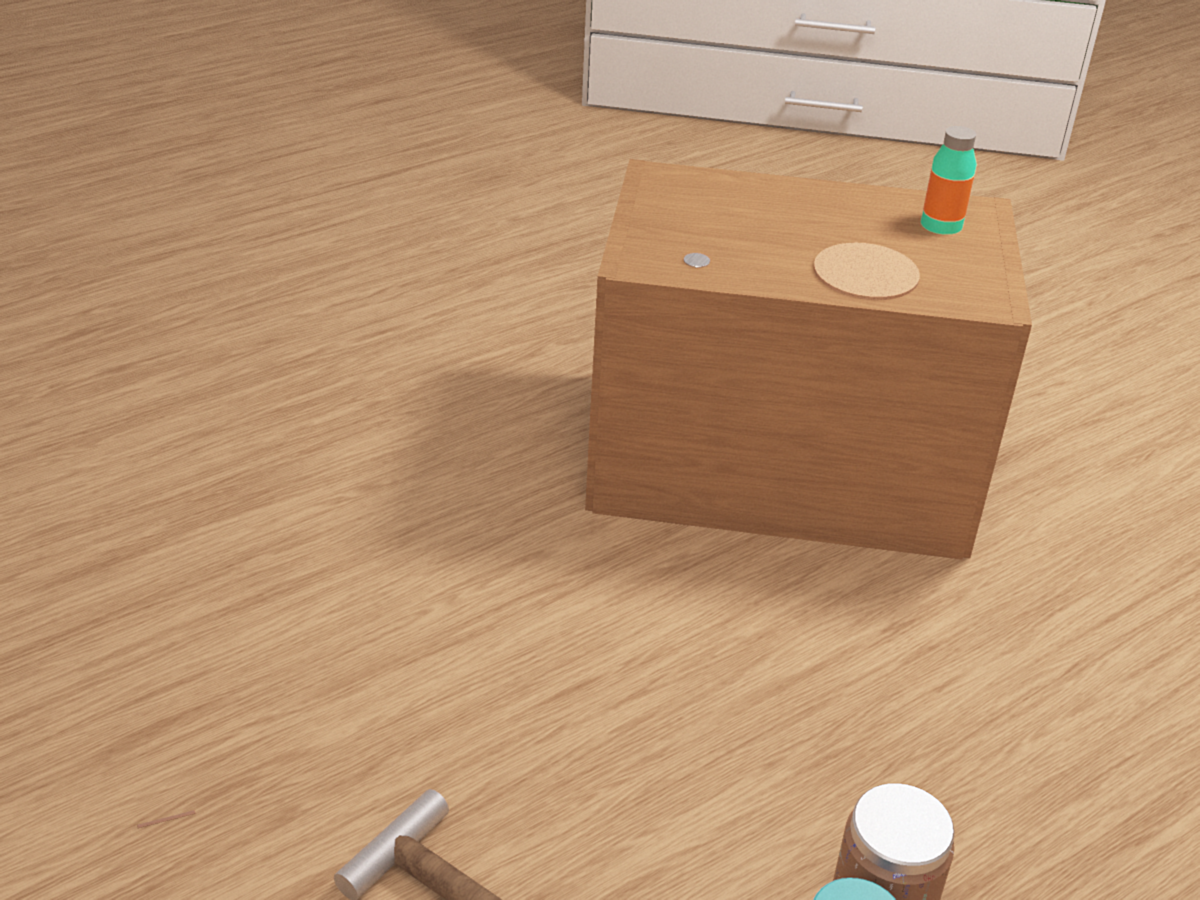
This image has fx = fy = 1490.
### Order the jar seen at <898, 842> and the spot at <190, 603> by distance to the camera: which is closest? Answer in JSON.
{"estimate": "jar seen at <898, 842>"}

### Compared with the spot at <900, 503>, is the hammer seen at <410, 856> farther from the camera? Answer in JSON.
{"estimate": false}

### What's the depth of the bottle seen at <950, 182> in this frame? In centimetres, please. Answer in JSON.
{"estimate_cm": 149}

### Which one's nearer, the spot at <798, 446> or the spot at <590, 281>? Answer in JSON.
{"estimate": "spot at <798, 446>"}

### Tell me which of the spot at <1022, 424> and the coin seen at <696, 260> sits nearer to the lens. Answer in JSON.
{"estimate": "coin seen at <696, 260>"}

